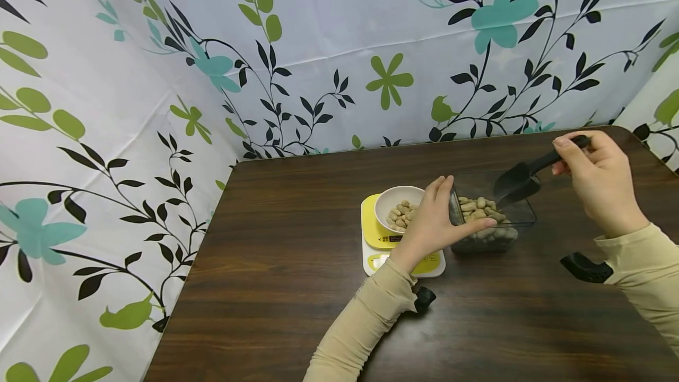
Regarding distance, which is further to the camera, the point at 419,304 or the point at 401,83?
the point at 401,83

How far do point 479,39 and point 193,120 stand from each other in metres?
0.65

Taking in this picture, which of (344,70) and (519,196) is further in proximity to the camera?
(344,70)

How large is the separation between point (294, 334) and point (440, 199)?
350 mm

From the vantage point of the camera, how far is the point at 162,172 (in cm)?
51.4

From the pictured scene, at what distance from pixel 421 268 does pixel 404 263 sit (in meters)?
0.14

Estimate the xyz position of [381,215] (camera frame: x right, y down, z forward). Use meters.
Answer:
(0.075, 0.055, 0.511)

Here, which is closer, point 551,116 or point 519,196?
point 519,196

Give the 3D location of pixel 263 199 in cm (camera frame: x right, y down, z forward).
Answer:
(-20.1, 2.4, 63.9)

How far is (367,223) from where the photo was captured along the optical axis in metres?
0.52

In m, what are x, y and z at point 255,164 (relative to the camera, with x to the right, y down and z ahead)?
(-0.264, -0.087, 0.765)

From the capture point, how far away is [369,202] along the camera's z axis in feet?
1.81

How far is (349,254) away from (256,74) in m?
0.46

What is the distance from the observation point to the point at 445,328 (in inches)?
15.95

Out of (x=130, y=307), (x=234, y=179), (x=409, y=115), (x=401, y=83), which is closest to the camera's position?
(x=130, y=307)

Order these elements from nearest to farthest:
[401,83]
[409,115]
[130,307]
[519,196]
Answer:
[519,196], [130,307], [401,83], [409,115]

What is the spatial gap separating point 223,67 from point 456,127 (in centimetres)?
56.7

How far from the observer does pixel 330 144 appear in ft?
2.31

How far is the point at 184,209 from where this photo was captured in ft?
1.83

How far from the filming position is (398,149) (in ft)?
2.31

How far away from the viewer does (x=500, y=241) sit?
438 mm

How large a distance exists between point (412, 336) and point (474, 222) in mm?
228

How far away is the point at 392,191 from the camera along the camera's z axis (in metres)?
0.54
